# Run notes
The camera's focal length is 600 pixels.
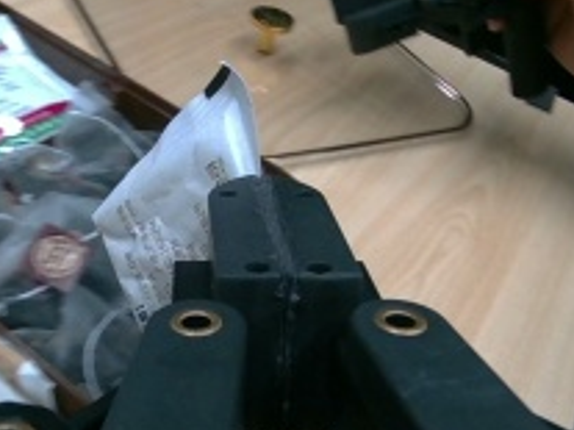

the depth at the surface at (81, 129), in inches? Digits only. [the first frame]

9.9

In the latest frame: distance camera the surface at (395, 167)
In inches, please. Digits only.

15.7

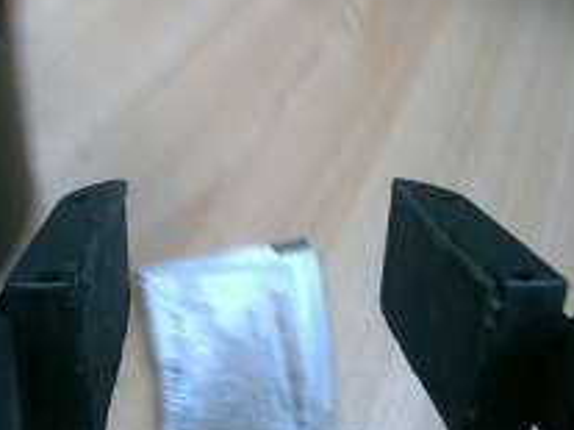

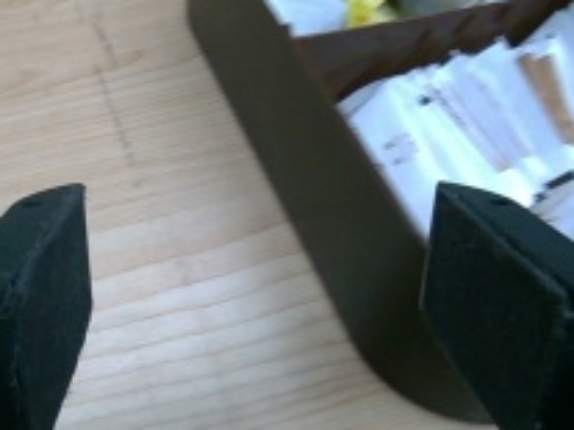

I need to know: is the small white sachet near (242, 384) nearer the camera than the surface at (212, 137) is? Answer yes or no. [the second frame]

yes

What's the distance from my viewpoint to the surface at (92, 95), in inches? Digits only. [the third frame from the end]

10.5

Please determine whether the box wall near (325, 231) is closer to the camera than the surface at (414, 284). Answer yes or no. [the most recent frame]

no

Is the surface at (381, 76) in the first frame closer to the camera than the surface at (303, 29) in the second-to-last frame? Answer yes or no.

no

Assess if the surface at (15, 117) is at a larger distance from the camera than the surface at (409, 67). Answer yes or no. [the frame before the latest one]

no

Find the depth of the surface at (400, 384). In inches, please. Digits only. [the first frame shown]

2.7

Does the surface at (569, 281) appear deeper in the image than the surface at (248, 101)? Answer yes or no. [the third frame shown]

no

